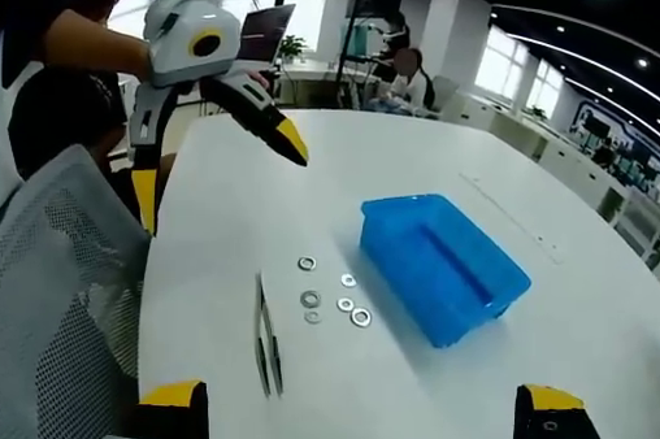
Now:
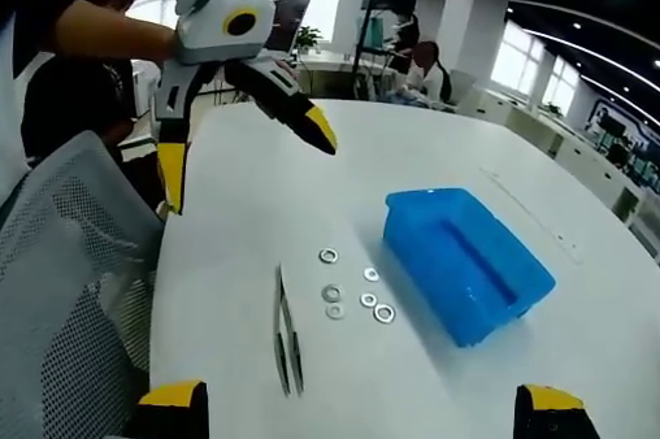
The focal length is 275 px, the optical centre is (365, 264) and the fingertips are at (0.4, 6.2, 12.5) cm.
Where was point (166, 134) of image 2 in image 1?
[140, 160]
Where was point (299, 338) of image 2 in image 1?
[278, 343]
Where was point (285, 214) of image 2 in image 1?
[264, 225]
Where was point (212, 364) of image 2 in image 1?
[198, 369]
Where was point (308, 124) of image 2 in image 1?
[279, 137]
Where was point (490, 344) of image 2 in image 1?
[466, 345]
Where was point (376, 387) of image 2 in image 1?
[354, 388]
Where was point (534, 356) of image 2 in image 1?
[512, 355]
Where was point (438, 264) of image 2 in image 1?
[414, 268]
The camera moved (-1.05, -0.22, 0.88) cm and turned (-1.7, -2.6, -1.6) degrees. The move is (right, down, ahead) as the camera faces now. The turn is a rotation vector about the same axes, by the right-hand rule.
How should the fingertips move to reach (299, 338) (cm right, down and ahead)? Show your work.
Same point in image 1: (278, 343)
Lens distortion: small
Without the rotation = (278, 343) rotated by (1.7, 2.6, 1.6) degrees = (290, 331)
Parallax in x = 290 - 299 = -9 px, too small to triangulate
Estimated depth ≈ 20.8 cm
Right of the camera ≈ -5.2 cm
Down from the camera ≈ 5.9 cm
From the fingertips = (right, down, depth) - fingertips = (-5.2, 5.9, 20.8) - (0.4, 6.2, 12.5) = (-5.6, -0.3, 8.3) cm
Between the fingers? no
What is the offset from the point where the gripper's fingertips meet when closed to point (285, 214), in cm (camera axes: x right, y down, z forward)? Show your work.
Same point in image 1: (264, 225)
Lens distortion: small
Without the rotation = (264, 225) rotated by (1.7, 2.6, 1.6) degrees = (279, 215)
Parallax in x = 279 - 285 = -6 px, too small to triangulate
Estimated depth ≈ 31.1 cm
Right of the camera ≈ -9.4 cm
Down from the camera ≈ -5.8 cm
From the fingertips = (right, down, depth) - fingertips = (-9.4, -5.8, 31.1) - (0.4, 6.2, 12.5) = (-9.8, -12.0, 18.6) cm
Between the fingers? no
